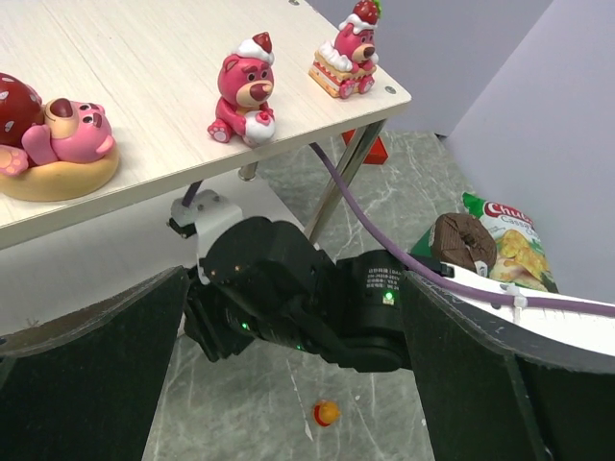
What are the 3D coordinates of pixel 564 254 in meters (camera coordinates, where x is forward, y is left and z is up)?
(0.799, -0.555, -0.045)

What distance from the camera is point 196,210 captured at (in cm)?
33.3

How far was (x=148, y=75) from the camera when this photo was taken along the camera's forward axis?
0.271 meters

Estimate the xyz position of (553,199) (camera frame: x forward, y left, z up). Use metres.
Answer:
(0.808, -0.537, 0.073)

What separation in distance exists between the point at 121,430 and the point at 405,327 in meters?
0.096

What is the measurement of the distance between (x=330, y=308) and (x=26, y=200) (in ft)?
0.639

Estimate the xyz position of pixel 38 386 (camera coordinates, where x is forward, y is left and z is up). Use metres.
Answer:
(0.068, 0.049, -0.028)

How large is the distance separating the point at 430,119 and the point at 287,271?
0.873 m

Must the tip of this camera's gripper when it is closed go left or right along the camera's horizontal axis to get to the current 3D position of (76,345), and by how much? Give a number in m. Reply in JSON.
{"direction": "left", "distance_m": 0.043}

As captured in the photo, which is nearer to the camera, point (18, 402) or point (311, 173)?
point (18, 402)

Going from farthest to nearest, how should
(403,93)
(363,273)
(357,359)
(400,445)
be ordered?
(400,445) > (403,93) > (363,273) > (357,359)

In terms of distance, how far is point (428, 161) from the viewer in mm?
936

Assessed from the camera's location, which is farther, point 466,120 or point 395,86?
point 466,120

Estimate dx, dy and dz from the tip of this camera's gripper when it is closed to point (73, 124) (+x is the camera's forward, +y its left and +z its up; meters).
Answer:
(0.031, 0.107, 0.070)

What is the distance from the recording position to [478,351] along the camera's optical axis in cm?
8.0

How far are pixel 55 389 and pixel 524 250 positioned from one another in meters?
0.781

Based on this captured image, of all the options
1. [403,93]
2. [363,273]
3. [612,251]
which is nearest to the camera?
[363,273]

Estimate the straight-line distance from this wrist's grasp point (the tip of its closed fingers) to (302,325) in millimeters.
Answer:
124

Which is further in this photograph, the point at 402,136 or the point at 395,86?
the point at 402,136

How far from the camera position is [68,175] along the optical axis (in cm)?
18.5

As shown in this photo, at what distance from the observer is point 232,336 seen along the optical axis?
0.365 metres

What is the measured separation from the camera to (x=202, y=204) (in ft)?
1.124

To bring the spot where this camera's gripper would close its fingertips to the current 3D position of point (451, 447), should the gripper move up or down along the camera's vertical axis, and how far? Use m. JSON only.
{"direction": "down", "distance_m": 0.037}

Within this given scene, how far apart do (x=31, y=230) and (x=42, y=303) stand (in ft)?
0.967

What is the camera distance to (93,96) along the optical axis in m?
0.242

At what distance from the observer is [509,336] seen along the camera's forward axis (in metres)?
0.083

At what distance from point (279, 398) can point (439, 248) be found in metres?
0.345
